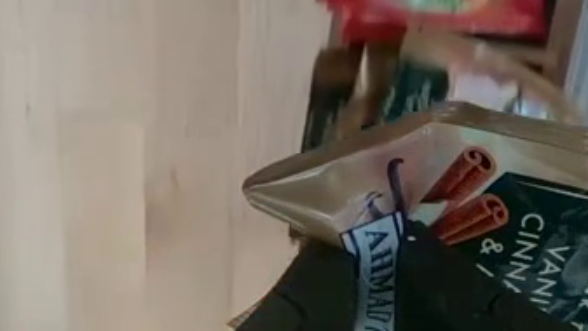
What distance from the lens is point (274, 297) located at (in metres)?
0.075

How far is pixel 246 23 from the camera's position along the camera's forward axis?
0.818ft

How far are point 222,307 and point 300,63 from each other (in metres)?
0.126

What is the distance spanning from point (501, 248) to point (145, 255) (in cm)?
22.0

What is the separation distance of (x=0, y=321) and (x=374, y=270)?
30.1 centimetres

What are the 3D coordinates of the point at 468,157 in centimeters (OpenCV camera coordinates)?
(3.0, -0.1, 9.5)

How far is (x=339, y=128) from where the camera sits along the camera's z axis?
0.593 ft

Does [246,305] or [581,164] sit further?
[246,305]

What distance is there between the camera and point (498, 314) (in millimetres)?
67

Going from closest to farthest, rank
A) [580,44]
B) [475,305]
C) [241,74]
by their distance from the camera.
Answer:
[475,305] → [580,44] → [241,74]

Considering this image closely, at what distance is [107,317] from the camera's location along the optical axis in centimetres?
30.3

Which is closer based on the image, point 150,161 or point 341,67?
point 341,67

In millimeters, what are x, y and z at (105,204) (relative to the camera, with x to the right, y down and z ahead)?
(-95, 20, 288)

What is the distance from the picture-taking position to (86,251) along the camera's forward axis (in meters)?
0.298

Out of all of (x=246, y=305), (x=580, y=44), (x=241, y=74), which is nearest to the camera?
(x=580, y=44)

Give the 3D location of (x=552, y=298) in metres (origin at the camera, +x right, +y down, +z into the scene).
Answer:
(0.048, 0.025, 0.104)

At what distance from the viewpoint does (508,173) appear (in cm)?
9.7

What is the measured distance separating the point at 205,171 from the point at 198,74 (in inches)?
1.81

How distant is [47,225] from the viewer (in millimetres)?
301

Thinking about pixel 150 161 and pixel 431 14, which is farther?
pixel 150 161

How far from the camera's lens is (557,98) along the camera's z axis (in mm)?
175

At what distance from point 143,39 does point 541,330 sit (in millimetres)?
236
